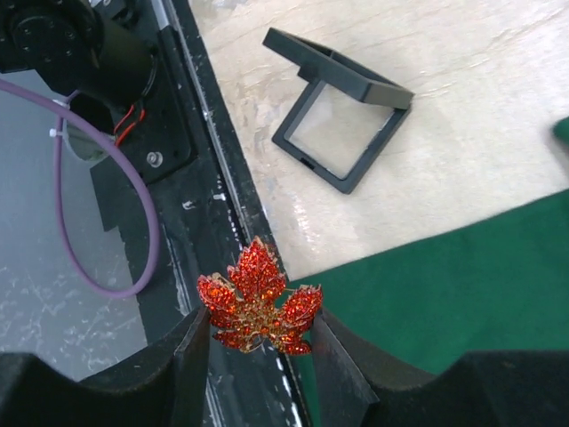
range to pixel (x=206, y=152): 312 millimeters
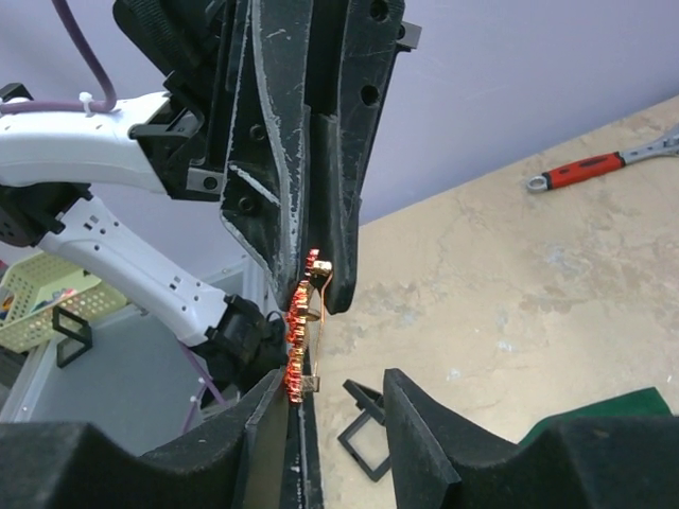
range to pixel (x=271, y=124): 156 millimeters
